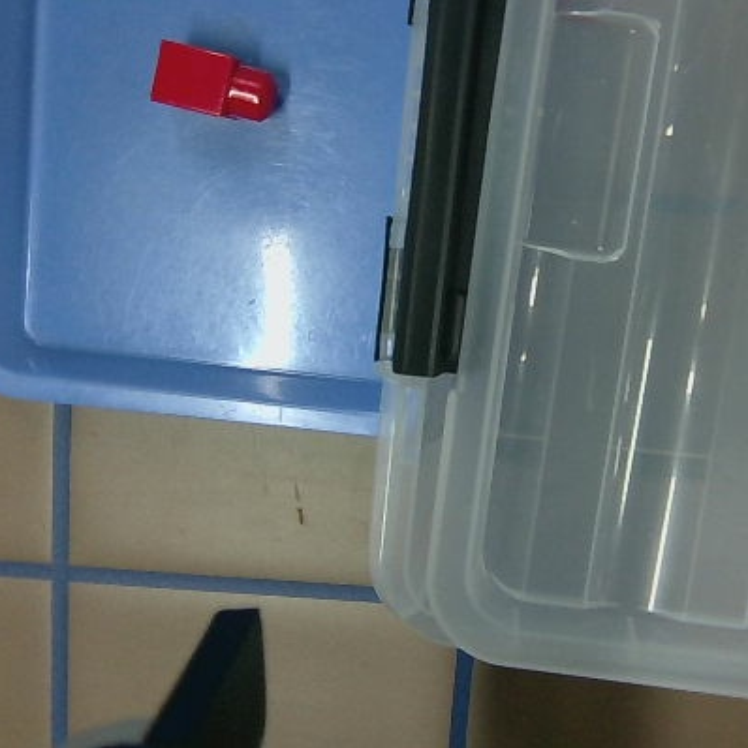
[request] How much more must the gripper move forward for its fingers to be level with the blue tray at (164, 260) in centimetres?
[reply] 32.4
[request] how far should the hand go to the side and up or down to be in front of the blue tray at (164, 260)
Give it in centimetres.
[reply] left 17.9; up 4.7
